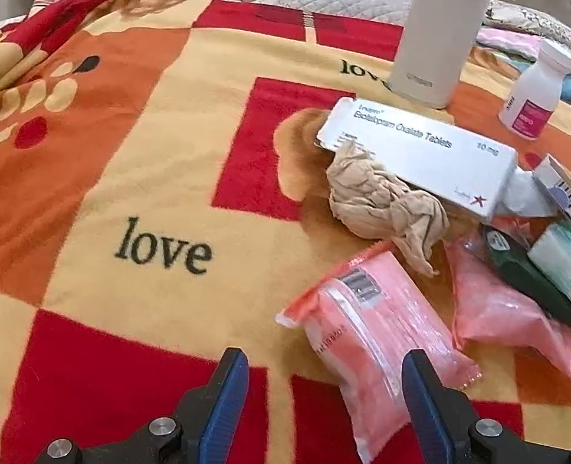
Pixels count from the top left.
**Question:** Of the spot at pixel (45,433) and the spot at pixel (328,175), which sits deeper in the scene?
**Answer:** The spot at pixel (328,175).

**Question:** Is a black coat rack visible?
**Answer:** No.

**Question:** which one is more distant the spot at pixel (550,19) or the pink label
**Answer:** The spot at pixel (550,19).

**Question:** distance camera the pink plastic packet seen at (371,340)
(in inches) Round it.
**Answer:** About 5 inches.

